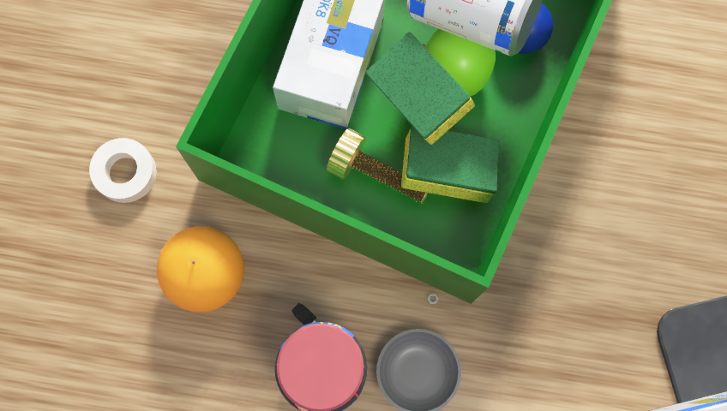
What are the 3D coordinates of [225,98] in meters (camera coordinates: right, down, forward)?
(-0.131, -0.102, 0.858)

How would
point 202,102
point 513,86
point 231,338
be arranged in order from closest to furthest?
point 202,102 < point 231,338 < point 513,86

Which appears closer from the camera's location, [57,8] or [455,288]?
[455,288]

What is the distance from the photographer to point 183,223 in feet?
2.983

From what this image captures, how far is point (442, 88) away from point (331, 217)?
0.162 m

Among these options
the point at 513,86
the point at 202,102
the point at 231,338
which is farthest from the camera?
the point at 513,86

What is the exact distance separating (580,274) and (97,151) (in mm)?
496

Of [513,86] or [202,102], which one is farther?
[513,86]

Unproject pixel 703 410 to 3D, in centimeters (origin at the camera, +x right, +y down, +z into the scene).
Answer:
(24.3, 14.7, 65.1)

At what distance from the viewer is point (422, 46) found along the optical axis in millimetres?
846

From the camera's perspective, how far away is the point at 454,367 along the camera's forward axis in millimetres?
865

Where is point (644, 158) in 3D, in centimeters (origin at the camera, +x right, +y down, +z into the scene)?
(28.7, -4.8, 92.9)

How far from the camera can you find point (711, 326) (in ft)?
2.892

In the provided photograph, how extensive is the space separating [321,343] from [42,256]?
32.4 centimetres

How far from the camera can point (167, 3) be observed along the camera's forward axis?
0.961 metres

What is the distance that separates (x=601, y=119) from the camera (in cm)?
93.7

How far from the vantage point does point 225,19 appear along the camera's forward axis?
958 millimetres

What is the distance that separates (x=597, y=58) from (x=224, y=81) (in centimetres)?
39.3

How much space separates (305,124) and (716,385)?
0.476 metres

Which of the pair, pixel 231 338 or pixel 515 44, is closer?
pixel 515 44

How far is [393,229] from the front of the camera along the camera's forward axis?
90.7 cm

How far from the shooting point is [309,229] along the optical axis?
0.899 m

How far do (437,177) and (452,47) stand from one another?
0.416ft
